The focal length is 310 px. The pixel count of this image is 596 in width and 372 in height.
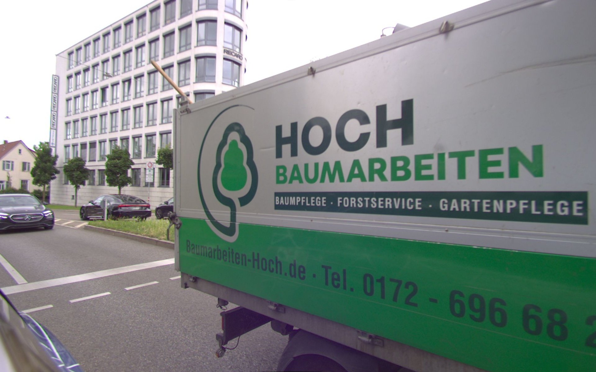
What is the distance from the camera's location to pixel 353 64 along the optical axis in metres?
1.30

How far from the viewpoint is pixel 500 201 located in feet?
3.52

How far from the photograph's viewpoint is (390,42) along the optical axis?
1.26m

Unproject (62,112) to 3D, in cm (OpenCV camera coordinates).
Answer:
(-3541, -1081, 4751)

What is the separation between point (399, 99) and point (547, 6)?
516 mm

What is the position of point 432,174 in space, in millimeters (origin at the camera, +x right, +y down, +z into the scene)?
(530, -39, 1181)

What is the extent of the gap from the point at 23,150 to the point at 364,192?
8067 cm

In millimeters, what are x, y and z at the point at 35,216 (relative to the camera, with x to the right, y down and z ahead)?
(-10691, 1266, 12848)

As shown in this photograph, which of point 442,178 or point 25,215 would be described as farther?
point 25,215

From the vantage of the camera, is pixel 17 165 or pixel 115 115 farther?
pixel 17 165

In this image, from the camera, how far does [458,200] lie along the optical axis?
1.12 meters

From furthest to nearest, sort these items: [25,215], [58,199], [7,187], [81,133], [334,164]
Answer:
[7,187] → [58,199] → [81,133] → [25,215] → [334,164]

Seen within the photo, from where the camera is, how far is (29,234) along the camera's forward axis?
11.2 m

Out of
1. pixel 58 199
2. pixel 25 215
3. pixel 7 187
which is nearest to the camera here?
pixel 25 215

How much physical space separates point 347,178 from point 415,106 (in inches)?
17.0

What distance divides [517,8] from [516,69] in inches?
9.6

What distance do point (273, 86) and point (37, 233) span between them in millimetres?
13602

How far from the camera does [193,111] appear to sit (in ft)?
6.50

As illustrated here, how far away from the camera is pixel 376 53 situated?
123 cm

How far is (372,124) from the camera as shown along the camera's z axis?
124 centimetres

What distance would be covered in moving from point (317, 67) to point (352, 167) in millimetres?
507

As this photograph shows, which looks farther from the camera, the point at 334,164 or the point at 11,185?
the point at 11,185

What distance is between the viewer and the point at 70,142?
149 ft
